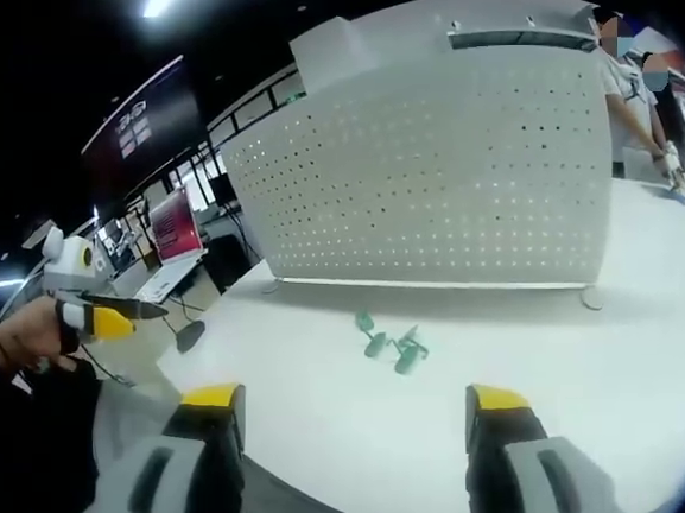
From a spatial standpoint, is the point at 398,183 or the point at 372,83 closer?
the point at 372,83

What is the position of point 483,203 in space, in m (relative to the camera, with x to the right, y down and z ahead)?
(0.200, -0.078, 0.313)

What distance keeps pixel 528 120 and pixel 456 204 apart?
16.9 cm

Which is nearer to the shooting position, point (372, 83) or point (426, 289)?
point (372, 83)

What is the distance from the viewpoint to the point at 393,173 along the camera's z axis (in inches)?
14.08

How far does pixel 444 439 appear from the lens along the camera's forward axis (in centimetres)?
19.4

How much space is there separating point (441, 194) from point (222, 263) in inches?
102.91

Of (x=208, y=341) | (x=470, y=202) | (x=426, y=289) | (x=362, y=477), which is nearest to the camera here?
(x=362, y=477)

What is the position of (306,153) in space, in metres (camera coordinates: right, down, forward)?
(-0.062, -0.178, 0.406)

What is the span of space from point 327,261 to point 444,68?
41.8cm

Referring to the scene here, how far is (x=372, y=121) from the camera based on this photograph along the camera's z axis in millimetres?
327

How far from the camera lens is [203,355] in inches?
17.97

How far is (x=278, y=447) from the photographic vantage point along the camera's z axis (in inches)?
9.45

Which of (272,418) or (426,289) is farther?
(426,289)

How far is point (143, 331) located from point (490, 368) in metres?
3.392

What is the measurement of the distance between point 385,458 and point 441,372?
0.129m

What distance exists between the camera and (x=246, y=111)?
3.851m

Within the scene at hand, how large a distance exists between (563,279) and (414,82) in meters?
0.377

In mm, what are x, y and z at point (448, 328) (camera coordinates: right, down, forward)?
(154, 104, 333)

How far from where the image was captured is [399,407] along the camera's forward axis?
0.819 feet

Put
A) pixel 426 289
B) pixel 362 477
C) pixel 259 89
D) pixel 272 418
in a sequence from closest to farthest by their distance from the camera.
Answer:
pixel 362 477, pixel 272 418, pixel 426 289, pixel 259 89

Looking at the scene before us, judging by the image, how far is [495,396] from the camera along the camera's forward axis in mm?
71

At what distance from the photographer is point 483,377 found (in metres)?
0.242
